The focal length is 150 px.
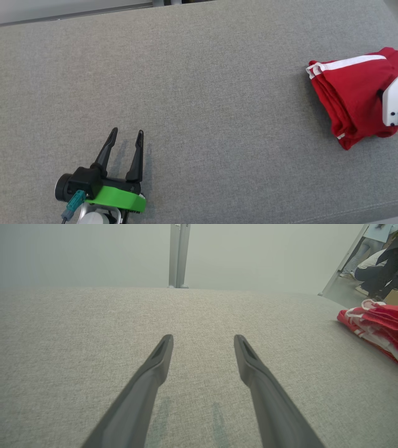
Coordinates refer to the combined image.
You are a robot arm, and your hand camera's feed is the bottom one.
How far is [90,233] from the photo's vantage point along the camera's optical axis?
0.474 meters

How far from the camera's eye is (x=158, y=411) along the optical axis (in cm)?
13.2

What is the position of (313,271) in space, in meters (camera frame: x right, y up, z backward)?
(0.662, 0.338, -0.866)

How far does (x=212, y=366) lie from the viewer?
17.9 centimetres

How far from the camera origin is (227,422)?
5.29 inches

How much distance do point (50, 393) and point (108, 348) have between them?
2.57 inches

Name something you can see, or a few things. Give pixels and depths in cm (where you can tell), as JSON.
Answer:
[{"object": "metal post", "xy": [181, 255], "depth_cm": 60.9}, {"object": "garment", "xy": [373, 320]}]

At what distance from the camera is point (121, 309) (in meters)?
0.241

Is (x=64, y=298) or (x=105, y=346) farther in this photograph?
(x=64, y=298)

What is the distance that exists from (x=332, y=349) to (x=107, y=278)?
2.296ft

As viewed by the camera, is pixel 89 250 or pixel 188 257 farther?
pixel 188 257

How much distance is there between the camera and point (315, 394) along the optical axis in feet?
0.569

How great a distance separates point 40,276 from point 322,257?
129.9 cm

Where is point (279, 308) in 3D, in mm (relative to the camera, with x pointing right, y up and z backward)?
(186, 51, -352)

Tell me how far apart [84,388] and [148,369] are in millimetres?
107

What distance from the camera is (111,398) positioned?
0.134 m

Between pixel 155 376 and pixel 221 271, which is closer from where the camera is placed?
pixel 155 376

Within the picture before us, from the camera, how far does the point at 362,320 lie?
0.927 ft
